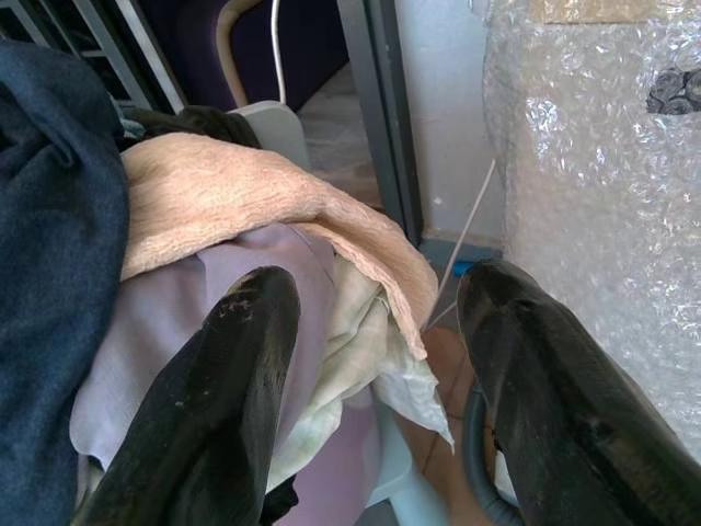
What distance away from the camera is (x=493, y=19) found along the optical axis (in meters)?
0.217

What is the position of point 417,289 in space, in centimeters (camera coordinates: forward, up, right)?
(26.6, -1.6, 3.7)

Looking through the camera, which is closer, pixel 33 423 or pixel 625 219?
pixel 33 423

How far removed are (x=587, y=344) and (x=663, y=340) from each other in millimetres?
211

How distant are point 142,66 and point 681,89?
4.536ft

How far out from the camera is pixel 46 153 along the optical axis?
18.7cm

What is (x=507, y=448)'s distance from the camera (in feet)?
0.262

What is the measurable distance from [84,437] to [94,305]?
0.049 m

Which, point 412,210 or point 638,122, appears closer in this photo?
point 638,122

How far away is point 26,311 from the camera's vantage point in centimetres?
16.5

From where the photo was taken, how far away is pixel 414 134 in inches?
38.03

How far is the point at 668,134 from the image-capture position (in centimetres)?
18.4

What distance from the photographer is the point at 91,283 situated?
0.175 metres

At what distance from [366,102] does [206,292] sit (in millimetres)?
782

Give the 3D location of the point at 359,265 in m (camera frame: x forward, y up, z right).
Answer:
(0.232, -0.002, 0.003)

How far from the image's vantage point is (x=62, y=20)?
44.56 inches

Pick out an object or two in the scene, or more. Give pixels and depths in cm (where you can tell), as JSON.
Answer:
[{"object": "peach towel", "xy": [242, 197], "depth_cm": 21.1}, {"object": "lilac cloth", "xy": [165, 351]}]
